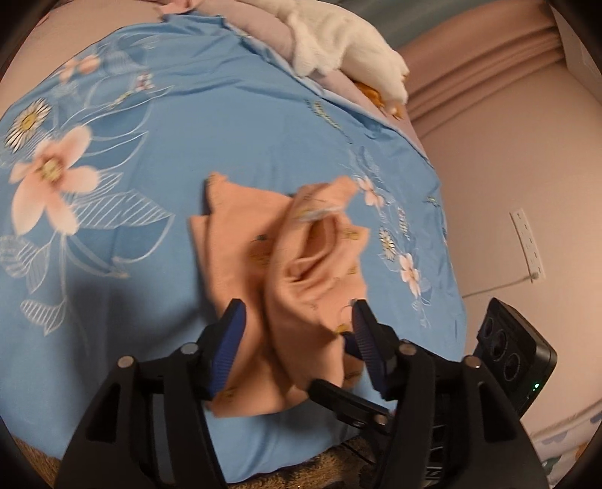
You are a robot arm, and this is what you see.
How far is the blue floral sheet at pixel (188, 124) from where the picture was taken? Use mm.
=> 214 mm.
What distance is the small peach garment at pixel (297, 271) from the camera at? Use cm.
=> 17.6 cm.
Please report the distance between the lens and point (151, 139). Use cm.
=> 17.8 cm.
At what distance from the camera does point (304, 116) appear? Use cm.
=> 39.4 cm.
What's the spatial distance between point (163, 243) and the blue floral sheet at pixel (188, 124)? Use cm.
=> 14.7 cm.
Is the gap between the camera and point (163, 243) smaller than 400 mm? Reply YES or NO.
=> YES.
